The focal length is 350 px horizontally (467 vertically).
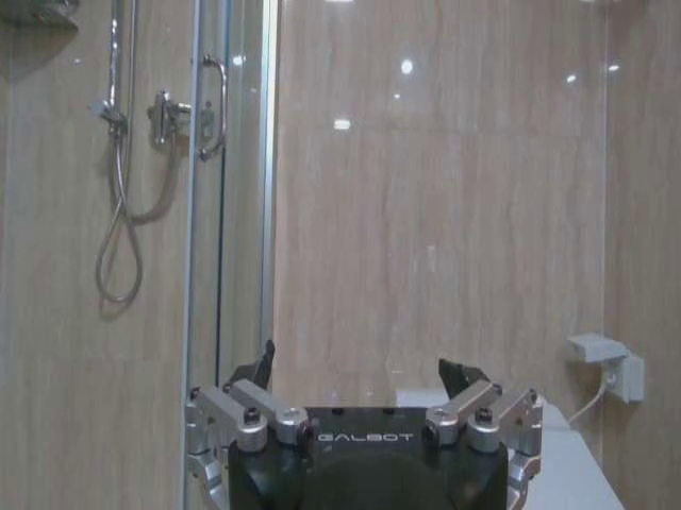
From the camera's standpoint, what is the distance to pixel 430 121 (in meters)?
1.118

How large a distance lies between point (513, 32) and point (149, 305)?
1.344 metres

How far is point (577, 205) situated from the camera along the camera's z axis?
109.6cm

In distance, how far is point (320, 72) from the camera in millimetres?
1123

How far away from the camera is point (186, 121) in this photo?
1056mm

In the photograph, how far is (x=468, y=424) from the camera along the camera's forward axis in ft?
0.408

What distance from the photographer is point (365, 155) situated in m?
1.108

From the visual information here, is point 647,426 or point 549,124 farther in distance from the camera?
point 549,124

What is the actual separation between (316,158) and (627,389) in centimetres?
103.1

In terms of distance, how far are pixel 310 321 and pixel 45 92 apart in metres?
1.002

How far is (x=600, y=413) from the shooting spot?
1049 mm

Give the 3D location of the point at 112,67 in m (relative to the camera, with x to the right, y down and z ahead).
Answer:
(-0.716, -0.448, 1.070)

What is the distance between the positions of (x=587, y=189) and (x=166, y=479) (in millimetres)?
1469

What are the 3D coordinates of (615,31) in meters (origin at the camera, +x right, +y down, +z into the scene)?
(0.879, -0.551, 1.100)

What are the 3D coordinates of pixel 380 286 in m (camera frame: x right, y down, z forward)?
(0.117, 0.063, 1.074)

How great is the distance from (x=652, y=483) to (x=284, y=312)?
1.071 m

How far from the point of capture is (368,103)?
44.08 inches

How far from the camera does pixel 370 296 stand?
1.071 m

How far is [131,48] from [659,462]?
5.758ft
